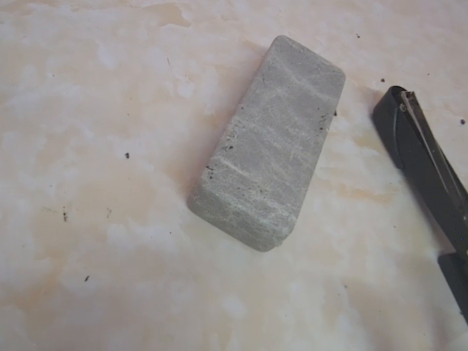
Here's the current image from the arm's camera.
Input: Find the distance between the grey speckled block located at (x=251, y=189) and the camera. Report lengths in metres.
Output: 0.210
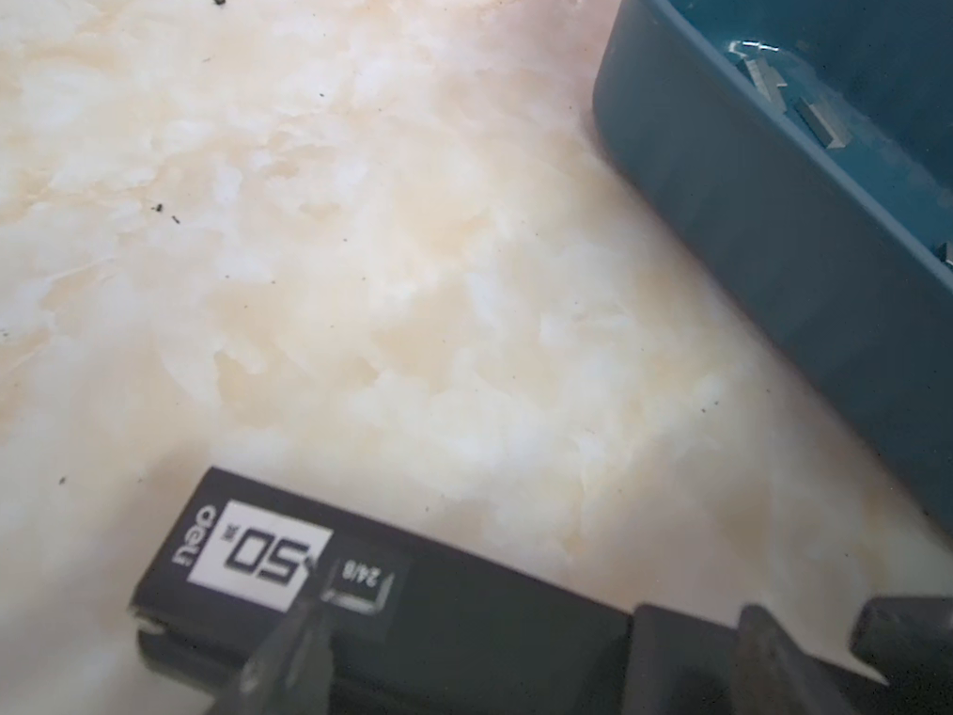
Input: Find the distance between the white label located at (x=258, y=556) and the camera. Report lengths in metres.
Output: 0.107
